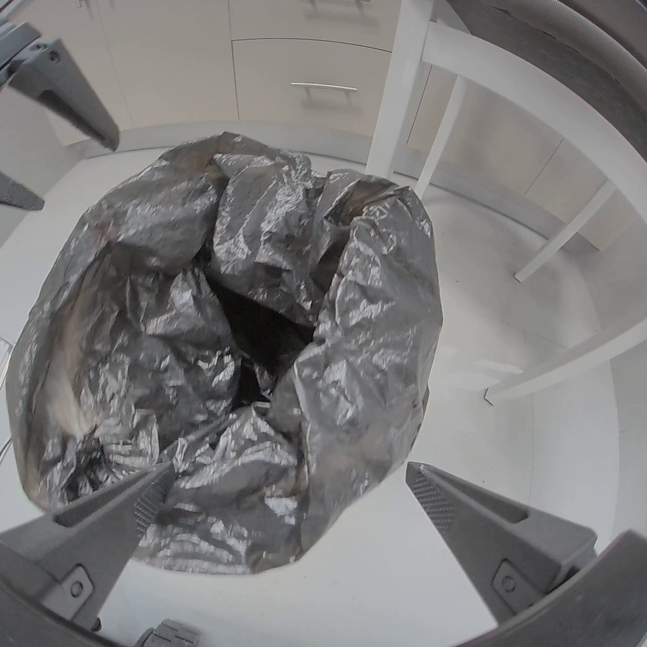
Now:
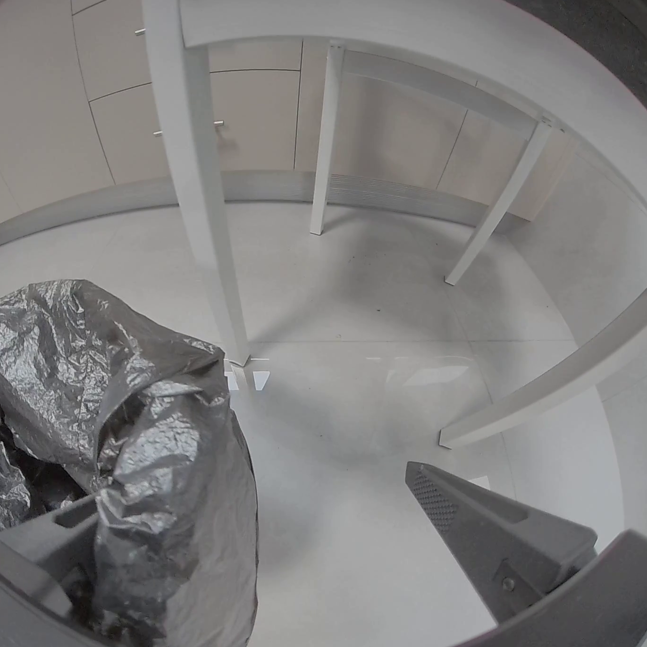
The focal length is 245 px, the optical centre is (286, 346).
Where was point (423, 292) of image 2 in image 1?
[495, 279]
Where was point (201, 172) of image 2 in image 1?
[398, 138]
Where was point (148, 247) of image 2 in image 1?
hidden
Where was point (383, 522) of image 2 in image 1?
[432, 443]
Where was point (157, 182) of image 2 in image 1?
[276, 127]
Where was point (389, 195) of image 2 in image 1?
[481, 189]
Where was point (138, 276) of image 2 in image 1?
hidden
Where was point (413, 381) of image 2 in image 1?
[474, 343]
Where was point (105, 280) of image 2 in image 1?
hidden
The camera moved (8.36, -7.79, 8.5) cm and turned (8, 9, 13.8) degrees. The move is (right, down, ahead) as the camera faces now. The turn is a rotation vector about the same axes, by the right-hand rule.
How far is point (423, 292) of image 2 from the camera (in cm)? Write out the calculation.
Match in image 1: (495, 279)
Lens distortion: too large to triangulate
Estimated depth ≈ 45.5 cm
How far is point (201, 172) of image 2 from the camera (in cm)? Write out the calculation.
Match in image 1: (398, 138)
Lens distortion: too large to triangulate
Estimated depth ≈ 13.1 cm
